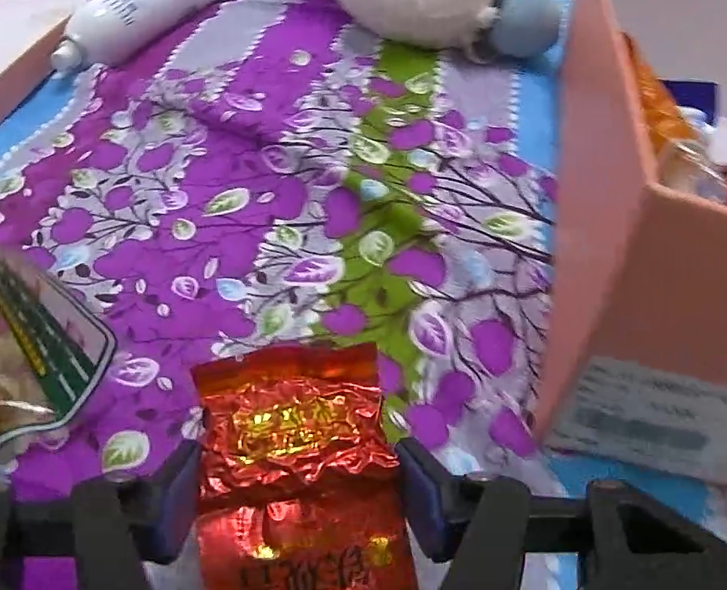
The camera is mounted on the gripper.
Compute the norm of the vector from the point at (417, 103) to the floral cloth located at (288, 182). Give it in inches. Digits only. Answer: 5.2
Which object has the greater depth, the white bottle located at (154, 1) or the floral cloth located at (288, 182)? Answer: white bottle
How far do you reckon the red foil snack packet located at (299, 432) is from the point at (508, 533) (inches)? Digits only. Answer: 2.8
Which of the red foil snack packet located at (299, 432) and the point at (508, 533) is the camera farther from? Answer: red foil snack packet located at (299, 432)
